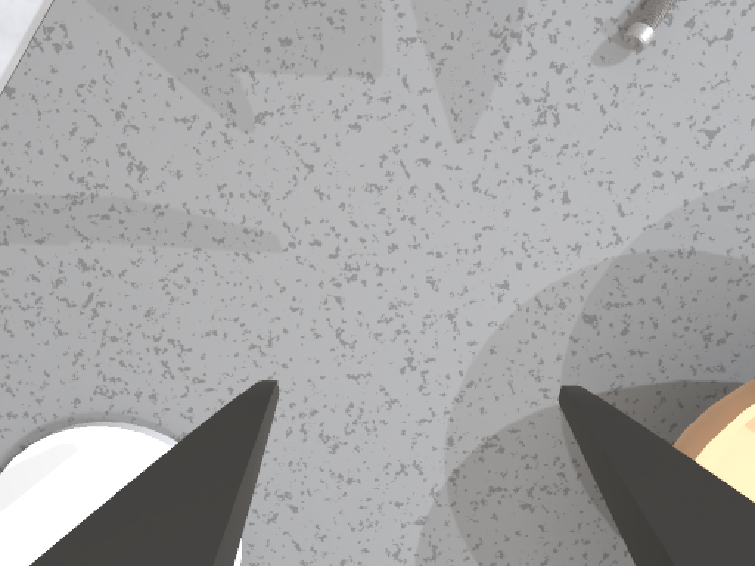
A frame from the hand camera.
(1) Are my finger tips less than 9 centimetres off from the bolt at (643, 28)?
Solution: No
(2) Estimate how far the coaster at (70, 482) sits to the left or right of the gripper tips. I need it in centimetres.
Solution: Left 12 centimetres
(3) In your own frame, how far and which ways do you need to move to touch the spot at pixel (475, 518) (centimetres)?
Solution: Right 3 centimetres, then down 9 centimetres, then forward 3 centimetres
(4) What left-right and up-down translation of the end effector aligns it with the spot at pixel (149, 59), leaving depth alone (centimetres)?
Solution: Left 8 centimetres, then up 6 centimetres
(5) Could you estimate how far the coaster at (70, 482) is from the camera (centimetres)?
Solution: 17 centimetres
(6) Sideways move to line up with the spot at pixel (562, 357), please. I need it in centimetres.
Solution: Right 6 centimetres
